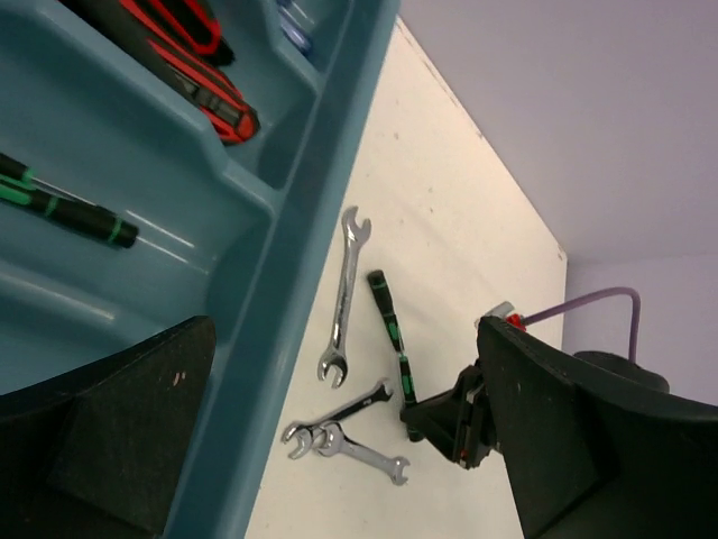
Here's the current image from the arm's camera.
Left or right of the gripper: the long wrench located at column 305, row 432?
left
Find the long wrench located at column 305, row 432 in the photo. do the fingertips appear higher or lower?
higher
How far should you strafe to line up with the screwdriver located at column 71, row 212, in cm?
16.1 cm to the left
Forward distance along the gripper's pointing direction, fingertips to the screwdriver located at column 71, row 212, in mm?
104 mm
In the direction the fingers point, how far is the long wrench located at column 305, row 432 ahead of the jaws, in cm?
5.5 cm
